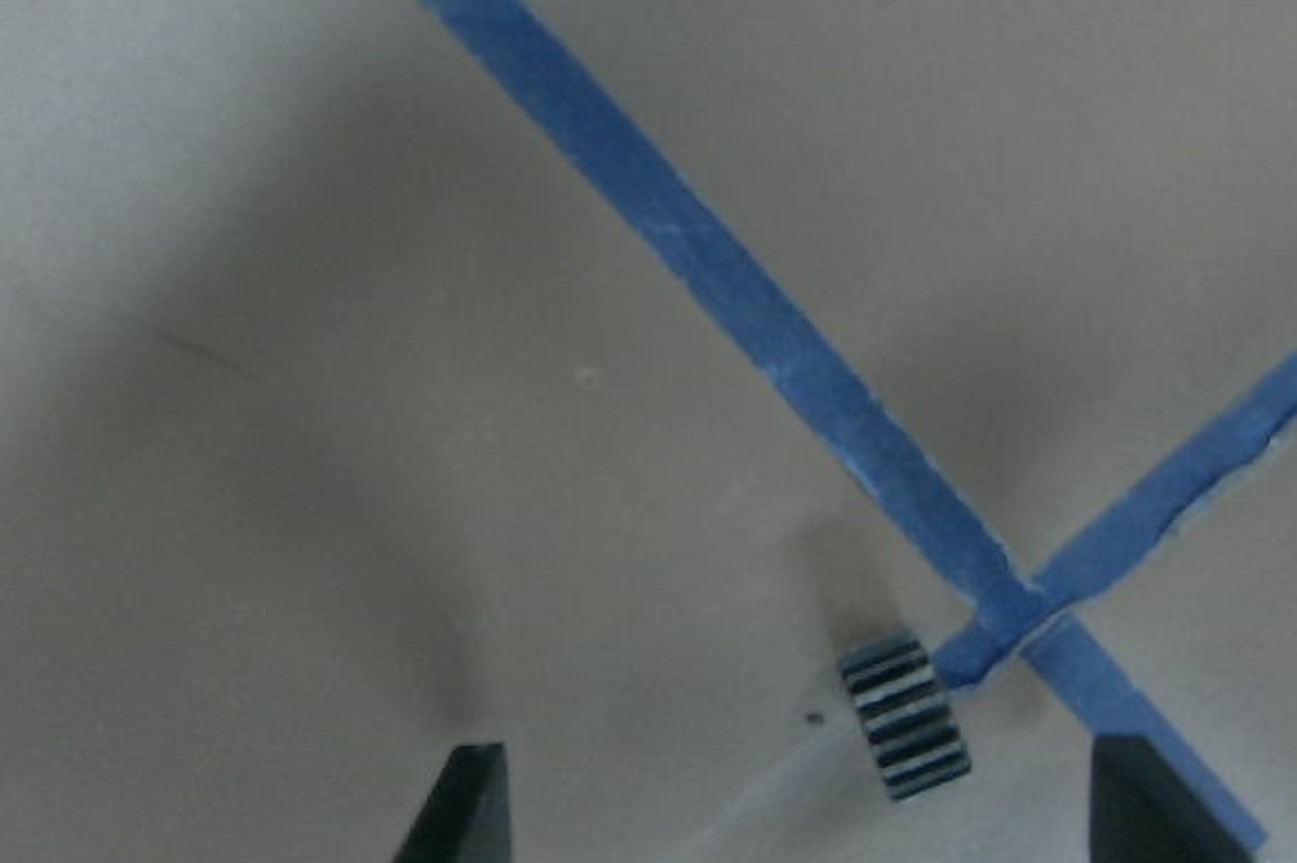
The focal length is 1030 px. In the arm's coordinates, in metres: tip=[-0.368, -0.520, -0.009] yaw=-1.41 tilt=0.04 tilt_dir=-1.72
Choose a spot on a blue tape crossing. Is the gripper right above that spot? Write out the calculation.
Blue tape crossing: pixel (1021, 614)
Spot straight below the gripper: (793, 768)
Gap right in the image ≈ 0.033 m
Gap up in the image ≈ 0.025 m
Image right, in the arm's axes = (cos(yaw), sin(yaw)) = (cos(-1.41), sin(-1.41)) = (0.160, -0.987)
Image up, in the arm's axes = (-sin(yaw), cos(yaw)) = (0.987, 0.160)
Move = gap right * image right + gap up * image up = 0.033 * (0.160, -0.987) + 0.025 * (0.987, 0.160) = (0.030, -0.029) m
New position = tip + move = (-0.368, -0.520) + (0.030, -0.029) = (-0.338, -0.549) m
Length of the move = sqrt(0.030^2 + (-0.029)^2) = 0.042 m
Lined up (within 0.02 m)? 0.042 >= 0.02, so no
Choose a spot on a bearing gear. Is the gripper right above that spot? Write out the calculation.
Bearing gear: pixel (904, 720)
Spot straight below the gripper: (793, 768)
Gap right in the image ≈ 0.015 m
Gap up in the image ≈ 0.011 m
Image right, in the arm's axes = (cos(yaw), sin(yaw)) = (cos(-1.41), sin(-1.41)) = (0.160, -0.987)
Image up, in the arm's axes = (-sin(yaw), cos(yaw)) = (0.987, 0.160)
Move = gap right * image right + gap up * image up = 0.015 * (0.160, -0.987) + 0.011 * (0.987, 0.160) = (0.013, -0.013) m
New position = tip + move = (-0.368, -0.520) + (0.013, -0.013) = (-0.355, -0.533) m
Length of the move = sqrt(0.013^2 + (-0.013)^2) = 0.018 m
Lined up (within 0.02 m)? 0.018 < 0.02, so yes
